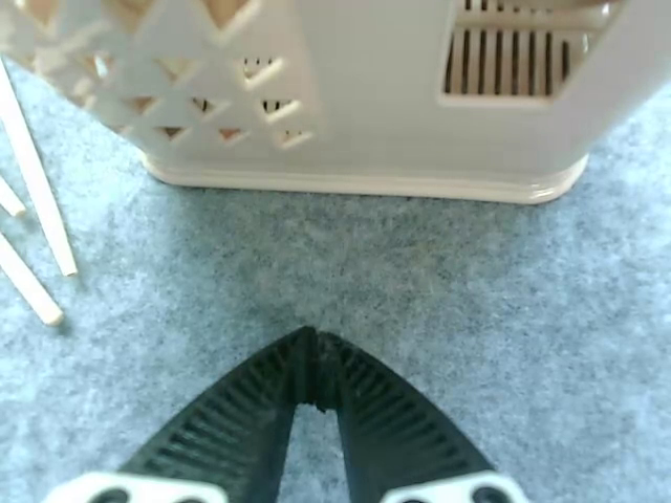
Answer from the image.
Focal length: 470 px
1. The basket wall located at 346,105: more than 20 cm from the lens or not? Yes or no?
No.
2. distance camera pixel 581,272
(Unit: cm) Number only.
14.0
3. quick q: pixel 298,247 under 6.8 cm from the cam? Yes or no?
No.
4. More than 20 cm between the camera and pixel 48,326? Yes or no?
No.
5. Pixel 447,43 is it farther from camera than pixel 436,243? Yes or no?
No.
